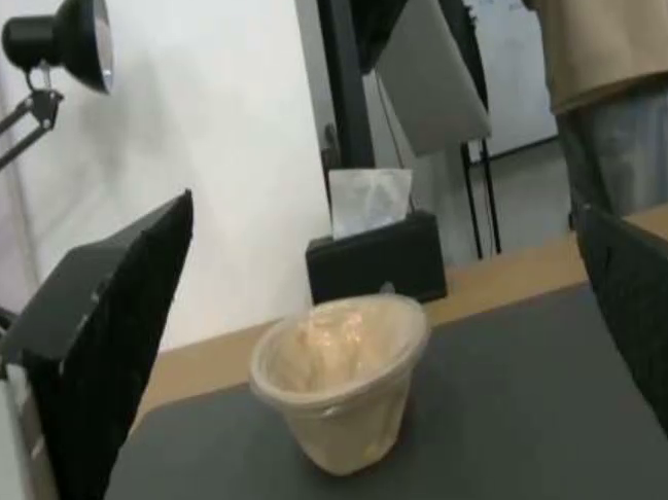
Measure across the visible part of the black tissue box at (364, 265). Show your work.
True span ≈ 19.4 cm
Edges: (308, 274), (441, 253)
Span in pixels = √((441 − 308)² + (274 − 253)²) = 135 px
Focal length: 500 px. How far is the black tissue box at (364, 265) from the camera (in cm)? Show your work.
Depth = focal length × true span ÷ span in pixels = 500 × 19.4 ÷ 135 = 71.9 cm
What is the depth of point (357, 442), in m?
0.363
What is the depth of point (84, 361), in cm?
9.1
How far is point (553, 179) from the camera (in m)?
3.031
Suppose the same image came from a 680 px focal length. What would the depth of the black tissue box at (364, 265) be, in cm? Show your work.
Depth = focal length × true span ÷ span in pixels = 680 × 19.4 ÷ 135 = 97.7 cm
